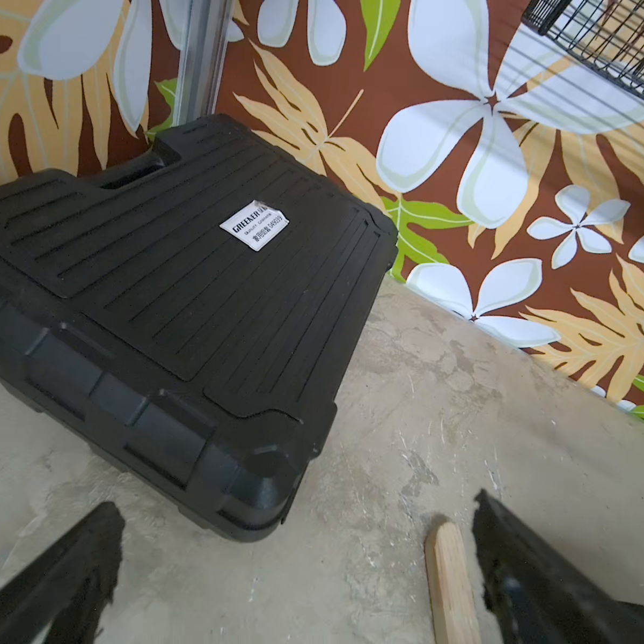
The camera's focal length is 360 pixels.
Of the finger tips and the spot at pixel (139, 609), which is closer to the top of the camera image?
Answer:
the finger tips
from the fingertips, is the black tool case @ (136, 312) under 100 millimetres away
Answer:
nope
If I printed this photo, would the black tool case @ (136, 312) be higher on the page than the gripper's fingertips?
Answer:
yep
